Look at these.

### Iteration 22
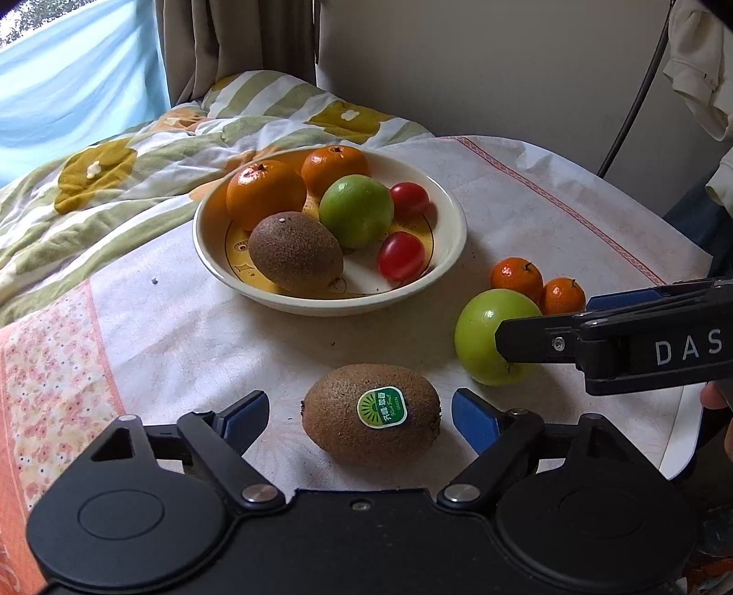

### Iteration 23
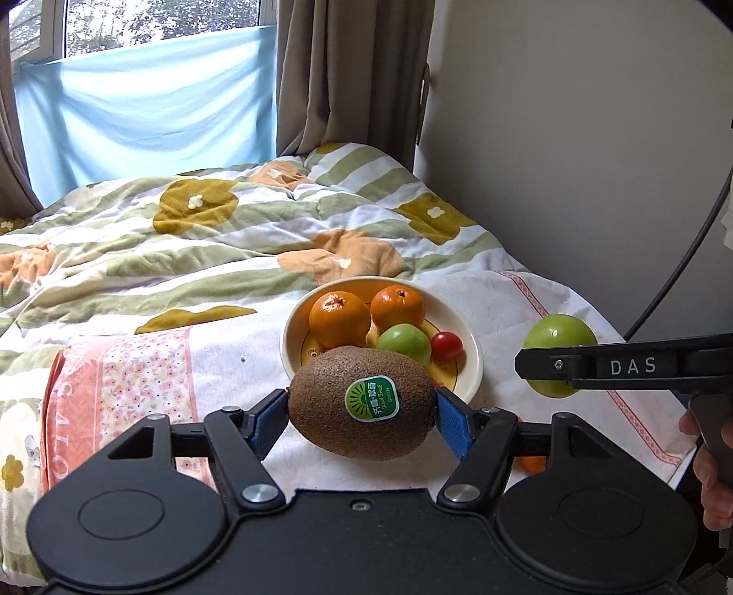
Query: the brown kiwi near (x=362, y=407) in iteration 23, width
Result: 0.06 metres.
